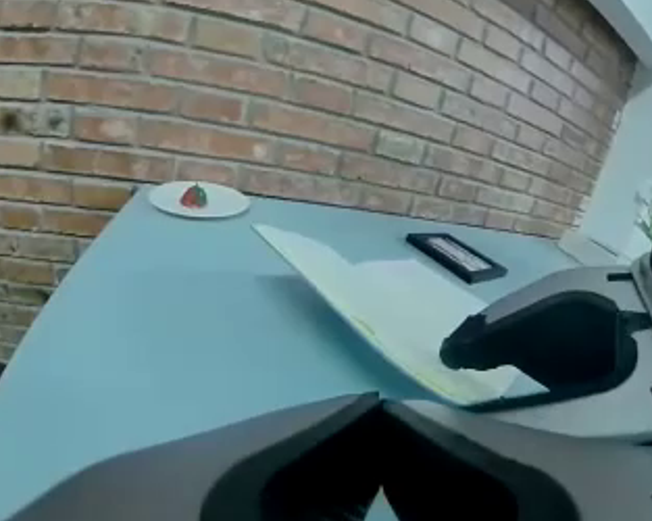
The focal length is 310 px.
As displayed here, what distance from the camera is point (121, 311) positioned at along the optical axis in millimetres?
257

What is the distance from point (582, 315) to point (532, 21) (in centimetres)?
76.7

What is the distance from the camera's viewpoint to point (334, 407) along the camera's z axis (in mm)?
100

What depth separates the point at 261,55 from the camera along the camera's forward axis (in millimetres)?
465

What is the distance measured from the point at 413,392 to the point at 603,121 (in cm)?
104.5

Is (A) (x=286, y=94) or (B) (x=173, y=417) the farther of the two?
(A) (x=286, y=94)

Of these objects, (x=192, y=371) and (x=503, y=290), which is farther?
(x=503, y=290)

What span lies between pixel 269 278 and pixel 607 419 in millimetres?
320

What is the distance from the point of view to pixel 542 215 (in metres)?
0.797

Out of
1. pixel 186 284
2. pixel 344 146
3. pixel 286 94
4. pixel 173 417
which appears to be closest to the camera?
pixel 173 417

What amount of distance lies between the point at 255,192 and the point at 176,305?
1.111 ft

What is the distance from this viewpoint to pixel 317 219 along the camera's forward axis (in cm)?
54.4

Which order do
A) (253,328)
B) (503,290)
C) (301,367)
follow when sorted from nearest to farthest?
(301,367), (253,328), (503,290)

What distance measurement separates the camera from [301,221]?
0.517 metres

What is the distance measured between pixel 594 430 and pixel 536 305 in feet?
0.244

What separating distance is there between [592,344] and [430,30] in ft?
2.010

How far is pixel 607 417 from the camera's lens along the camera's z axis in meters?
0.081

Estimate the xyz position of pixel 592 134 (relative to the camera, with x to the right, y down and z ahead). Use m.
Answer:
(0.801, -0.384, 0.701)

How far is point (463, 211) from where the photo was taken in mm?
716

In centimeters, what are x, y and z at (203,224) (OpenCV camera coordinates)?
(-17.0, -4.9, 43.1)

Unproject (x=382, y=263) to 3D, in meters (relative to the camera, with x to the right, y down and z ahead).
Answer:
(0.079, 0.005, 0.438)

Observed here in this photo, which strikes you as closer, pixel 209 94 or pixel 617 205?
pixel 209 94

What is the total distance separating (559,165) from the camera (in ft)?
2.377
